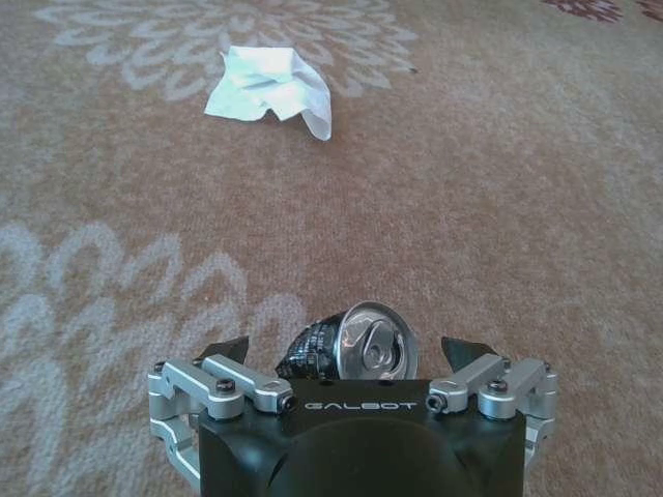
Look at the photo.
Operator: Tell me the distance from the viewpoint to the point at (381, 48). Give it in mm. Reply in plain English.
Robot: Looks like 513 millimetres.
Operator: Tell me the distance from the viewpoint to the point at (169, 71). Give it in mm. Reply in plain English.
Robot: Looks like 398 millimetres.
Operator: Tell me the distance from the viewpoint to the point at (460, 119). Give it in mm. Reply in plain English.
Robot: Looks like 437 millimetres.
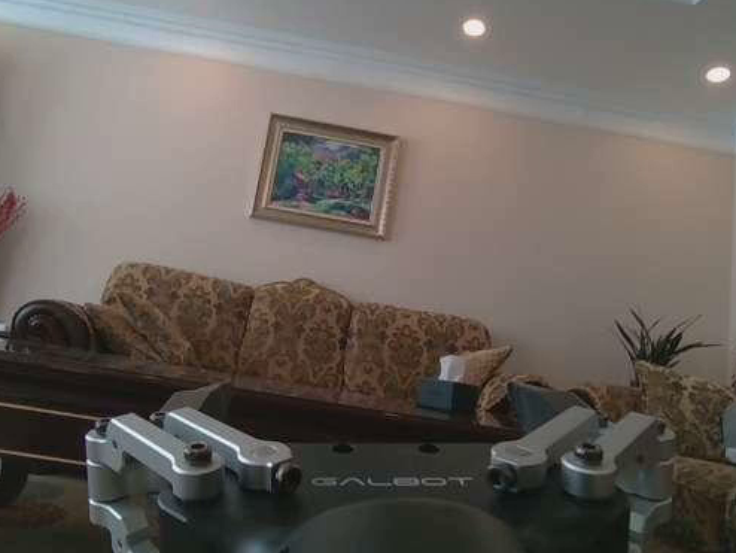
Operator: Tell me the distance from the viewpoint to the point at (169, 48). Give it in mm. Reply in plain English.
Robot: Looks like 3357 millimetres.
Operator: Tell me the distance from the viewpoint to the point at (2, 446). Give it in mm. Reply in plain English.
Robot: Looks like 1112 millimetres.
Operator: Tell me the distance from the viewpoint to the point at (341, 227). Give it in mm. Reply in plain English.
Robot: Looks like 3326 millimetres.
